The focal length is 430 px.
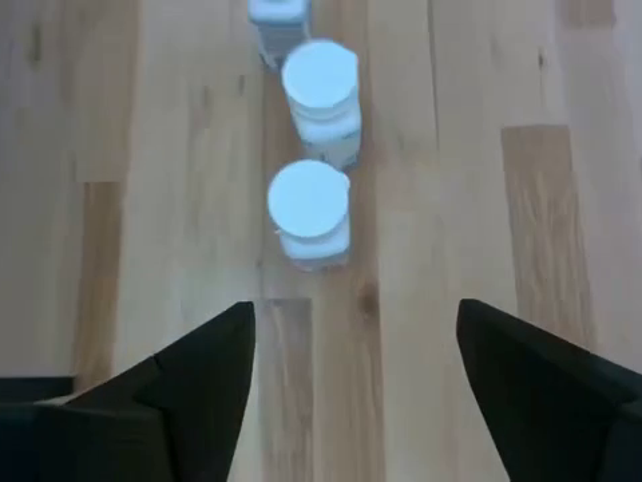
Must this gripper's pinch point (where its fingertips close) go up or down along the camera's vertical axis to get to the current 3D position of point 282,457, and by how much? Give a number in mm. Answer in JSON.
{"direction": "down", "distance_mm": 110}

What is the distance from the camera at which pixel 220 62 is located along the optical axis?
31.8 cm

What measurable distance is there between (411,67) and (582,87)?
118 millimetres

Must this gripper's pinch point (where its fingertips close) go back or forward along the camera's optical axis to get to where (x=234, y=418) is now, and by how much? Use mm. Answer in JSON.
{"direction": "back", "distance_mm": 22}

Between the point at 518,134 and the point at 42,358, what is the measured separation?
0.350m

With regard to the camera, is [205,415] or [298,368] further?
[298,368]

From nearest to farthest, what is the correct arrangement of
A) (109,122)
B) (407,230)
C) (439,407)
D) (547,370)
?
1. (547,370)
2. (439,407)
3. (407,230)
4. (109,122)

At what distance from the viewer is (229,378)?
0.084 metres

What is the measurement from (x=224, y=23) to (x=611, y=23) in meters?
0.281

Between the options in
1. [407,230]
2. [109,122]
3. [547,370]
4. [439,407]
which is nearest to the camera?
[547,370]

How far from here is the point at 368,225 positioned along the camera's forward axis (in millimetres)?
287

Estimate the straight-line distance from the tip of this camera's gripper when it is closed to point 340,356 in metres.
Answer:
0.169

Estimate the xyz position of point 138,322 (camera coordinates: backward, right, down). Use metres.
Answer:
(-0.280, -0.119, 0.053)

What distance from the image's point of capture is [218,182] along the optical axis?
0.978 ft

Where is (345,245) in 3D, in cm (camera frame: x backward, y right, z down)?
(-23.3, 1.3, 0.3)

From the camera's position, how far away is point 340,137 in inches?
9.60

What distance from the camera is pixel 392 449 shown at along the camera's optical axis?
25.8 centimetres

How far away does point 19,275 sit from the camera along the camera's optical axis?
290 millimetres

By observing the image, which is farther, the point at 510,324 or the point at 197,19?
the point at 197,19

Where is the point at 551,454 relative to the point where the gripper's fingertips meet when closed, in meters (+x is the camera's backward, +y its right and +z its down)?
(0.039, 0.029, 0.015)

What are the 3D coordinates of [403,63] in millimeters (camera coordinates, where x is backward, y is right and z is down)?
(-311, 59, -127)

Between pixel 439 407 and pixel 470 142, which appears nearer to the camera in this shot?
pixel 439 407

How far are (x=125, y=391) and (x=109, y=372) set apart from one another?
9.70 inches

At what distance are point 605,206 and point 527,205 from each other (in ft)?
0.163

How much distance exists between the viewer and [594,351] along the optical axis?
26.4cm

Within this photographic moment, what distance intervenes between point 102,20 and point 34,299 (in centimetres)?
21.4

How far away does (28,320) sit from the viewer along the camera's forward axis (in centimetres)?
28.3
